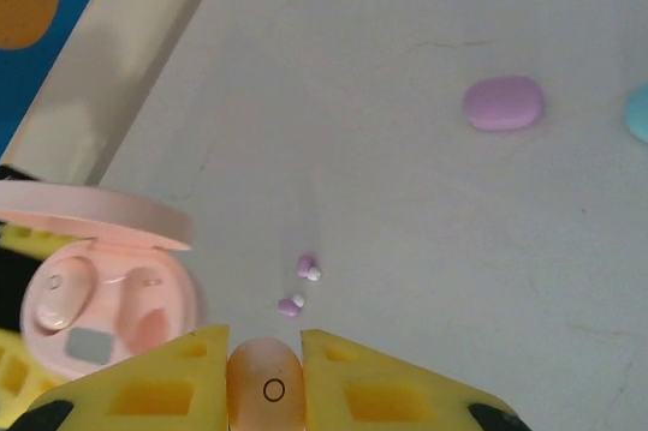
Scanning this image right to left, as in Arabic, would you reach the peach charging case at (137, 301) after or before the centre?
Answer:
after
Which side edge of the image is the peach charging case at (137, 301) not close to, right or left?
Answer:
right
